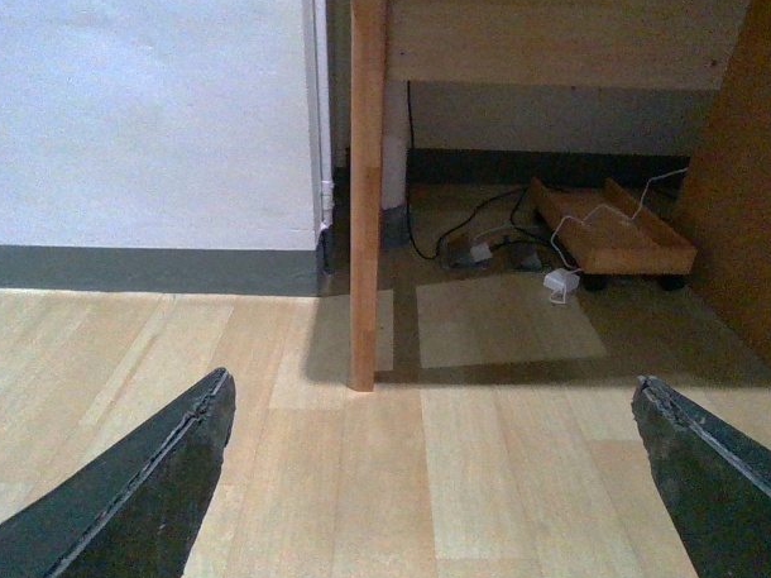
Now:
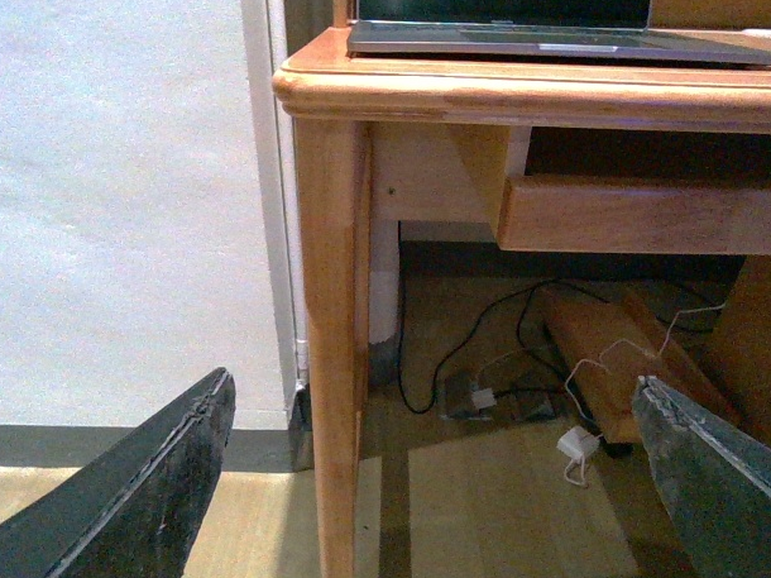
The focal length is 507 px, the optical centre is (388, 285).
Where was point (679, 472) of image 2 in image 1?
on the gripper
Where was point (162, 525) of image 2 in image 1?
on the gripper
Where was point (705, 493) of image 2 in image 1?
on the gripper
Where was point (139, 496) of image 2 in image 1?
on the gripper
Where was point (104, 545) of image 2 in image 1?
on the gripper
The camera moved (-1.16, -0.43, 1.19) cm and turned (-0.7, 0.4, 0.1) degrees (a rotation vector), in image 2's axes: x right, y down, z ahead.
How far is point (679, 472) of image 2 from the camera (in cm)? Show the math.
In image 1: it moves with the camera, so can't triangulate
Depth ≈ 8.7 cm
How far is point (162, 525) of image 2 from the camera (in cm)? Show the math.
In image 1: it moves with the camera, so can't triangulate
Depth ≈ 7.6 cm
